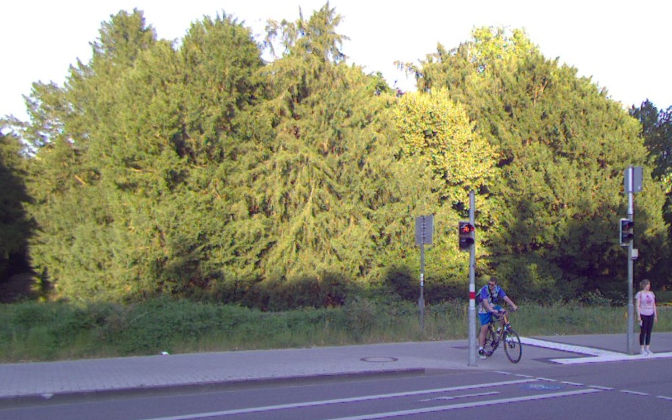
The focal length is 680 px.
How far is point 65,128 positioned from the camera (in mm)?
42753

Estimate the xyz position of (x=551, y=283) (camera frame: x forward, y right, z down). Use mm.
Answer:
(37365, 12282, 4003)

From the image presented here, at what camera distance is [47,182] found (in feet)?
142

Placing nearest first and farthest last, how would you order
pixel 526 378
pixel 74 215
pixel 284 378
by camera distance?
pixel 526 378 < pixel 284 378 < pixel 74 215

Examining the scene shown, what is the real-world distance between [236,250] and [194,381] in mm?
28521

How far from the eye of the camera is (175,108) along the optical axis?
3530 cm

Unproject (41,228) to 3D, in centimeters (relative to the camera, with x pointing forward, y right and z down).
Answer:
(4221, -1672, 118)

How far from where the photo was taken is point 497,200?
3935 cm

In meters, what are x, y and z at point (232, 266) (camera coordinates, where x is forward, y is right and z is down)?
(35.55, -5.11, 2.77)

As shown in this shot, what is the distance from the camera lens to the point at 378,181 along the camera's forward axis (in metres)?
35.0

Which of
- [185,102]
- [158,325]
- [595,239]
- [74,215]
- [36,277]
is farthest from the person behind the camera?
[36,277]

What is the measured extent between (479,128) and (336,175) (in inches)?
432

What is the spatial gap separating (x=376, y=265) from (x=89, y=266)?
15.5 m

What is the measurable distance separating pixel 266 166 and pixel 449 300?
12203 millimetres

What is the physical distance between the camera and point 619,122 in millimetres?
38988

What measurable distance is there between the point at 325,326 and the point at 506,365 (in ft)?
20.5

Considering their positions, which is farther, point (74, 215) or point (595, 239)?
point (74, 215)

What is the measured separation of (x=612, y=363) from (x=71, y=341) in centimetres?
1134

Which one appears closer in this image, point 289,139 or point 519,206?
point 289,139

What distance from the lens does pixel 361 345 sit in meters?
15.7

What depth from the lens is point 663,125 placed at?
5679 centimetres

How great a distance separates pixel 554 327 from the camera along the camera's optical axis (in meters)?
20.3

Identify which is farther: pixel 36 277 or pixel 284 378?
pixel 36 277
